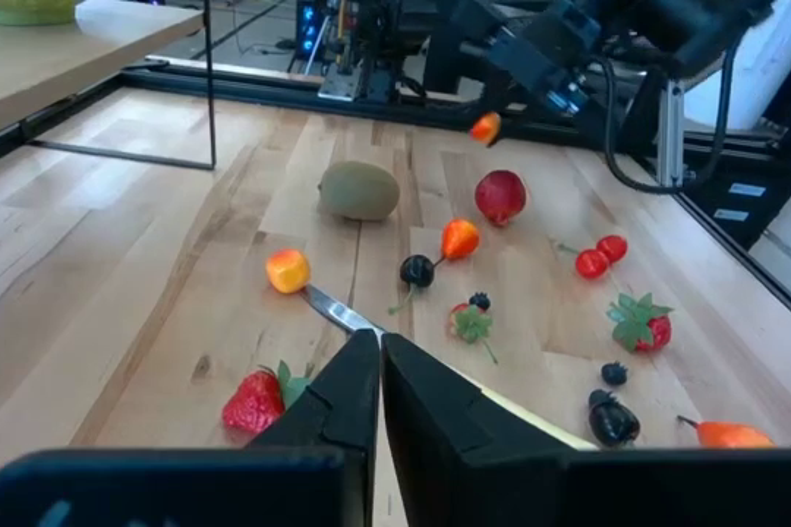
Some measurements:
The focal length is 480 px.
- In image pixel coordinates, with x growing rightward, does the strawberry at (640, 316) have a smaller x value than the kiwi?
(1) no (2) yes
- (1)
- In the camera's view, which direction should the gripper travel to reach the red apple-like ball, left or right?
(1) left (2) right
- (2)
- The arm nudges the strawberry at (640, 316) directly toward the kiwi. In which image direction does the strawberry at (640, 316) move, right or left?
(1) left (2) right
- (1)
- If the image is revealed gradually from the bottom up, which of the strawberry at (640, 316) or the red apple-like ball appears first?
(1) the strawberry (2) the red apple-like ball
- (1)
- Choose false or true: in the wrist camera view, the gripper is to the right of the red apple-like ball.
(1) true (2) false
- (2)
